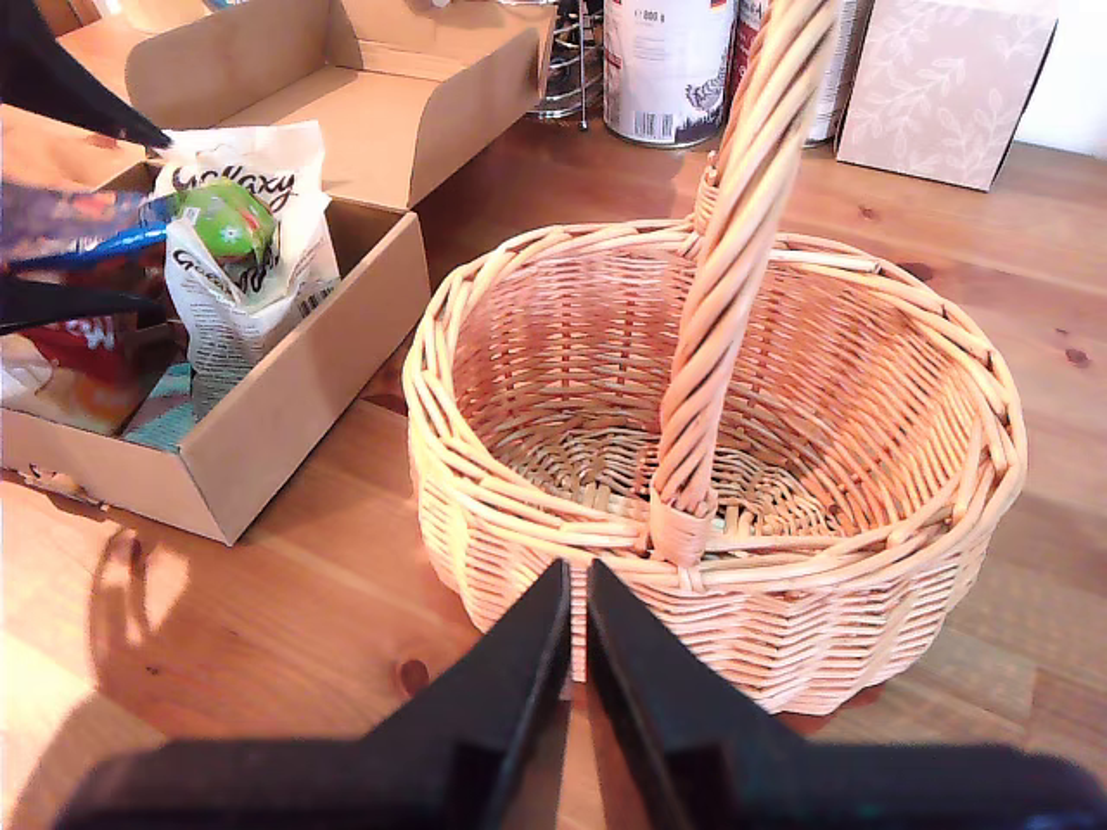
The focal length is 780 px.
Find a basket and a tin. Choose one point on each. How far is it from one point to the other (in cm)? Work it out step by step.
Basket: pixel (518, 346), depth ≈ 36.2 cm
Tin: pixel (666, 61), depth ≈ 58.7 cm
Difference across the image ≈ 25.3 cm
Depth difference = 58.7 − 36.2 = 22.5 cm
Total distance = √(difference across the image² + depth difference²) = √(25.3² + 22.5²) = 33.9 cm
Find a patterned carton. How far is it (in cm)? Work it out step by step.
Pixel: (943, 78)
Edge pixels: (862, 60), (1028, 100)
Apparent size = √((1028 − 862)² + (100 − 60)²) = 171 px
Real size ≈ 11.2 cm
Depth = focal length × real size ÷ apparent size = 780 × 11.2 ÷ 171 = 51.1 cm
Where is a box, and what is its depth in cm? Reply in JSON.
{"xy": [310, 363], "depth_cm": 39.4}
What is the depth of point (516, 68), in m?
0.503
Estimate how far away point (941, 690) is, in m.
0.316
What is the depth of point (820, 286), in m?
0.329
